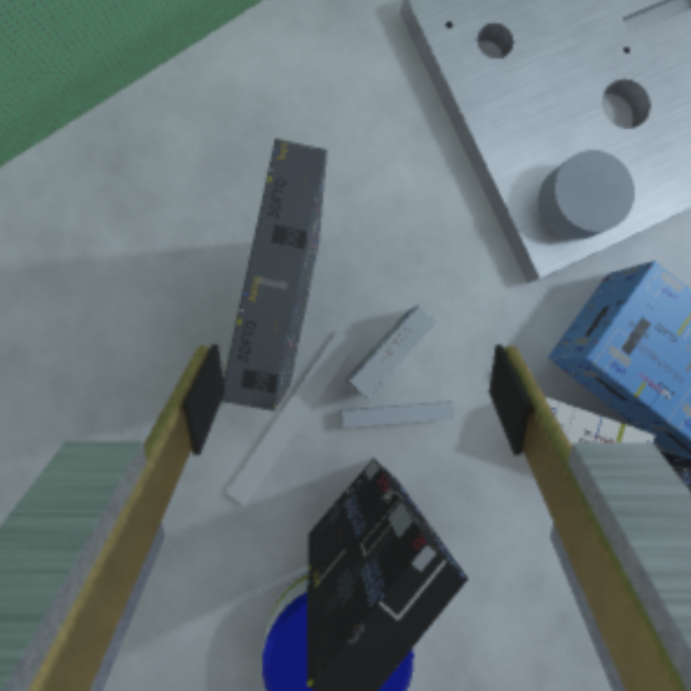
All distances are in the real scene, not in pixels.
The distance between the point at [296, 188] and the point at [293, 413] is 17.4 centimetres.
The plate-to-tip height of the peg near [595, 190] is 2.3 centimetres.
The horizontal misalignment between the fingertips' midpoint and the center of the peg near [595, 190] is 18.6 centimetres.
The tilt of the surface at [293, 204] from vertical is 90°.
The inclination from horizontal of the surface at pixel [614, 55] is 1°.
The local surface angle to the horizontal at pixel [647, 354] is 0°.
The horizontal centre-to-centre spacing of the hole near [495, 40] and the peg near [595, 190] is 11.6 centimetres.
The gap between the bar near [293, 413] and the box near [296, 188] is 0.5 centimetres.
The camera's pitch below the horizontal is 86°.
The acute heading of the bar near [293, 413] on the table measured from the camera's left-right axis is 56°.
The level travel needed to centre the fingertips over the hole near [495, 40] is 23.1 centimetres.
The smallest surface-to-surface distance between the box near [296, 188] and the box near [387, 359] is 3.3 centimetres.
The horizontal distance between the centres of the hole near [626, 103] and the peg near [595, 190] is 7.5 centimetres.
